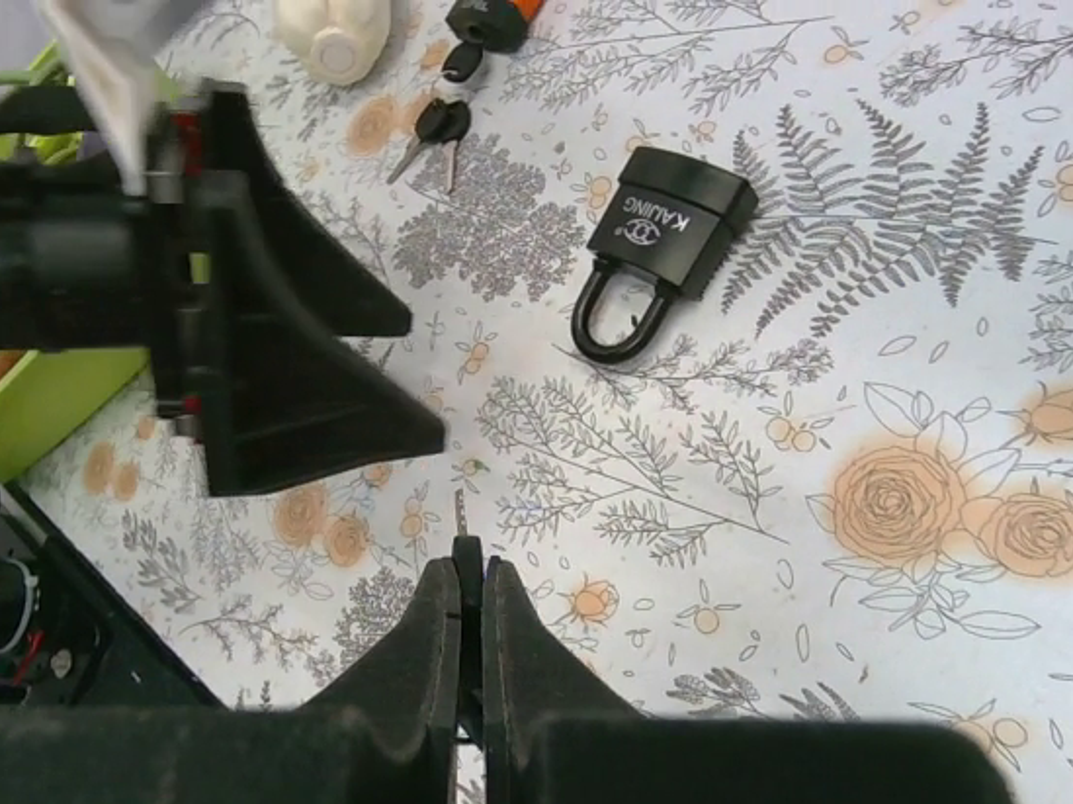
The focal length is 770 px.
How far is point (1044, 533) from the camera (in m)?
0.24
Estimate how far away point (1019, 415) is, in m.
0.25
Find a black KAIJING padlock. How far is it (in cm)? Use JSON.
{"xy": [671, 223], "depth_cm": 30.5}
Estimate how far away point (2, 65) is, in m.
0.67
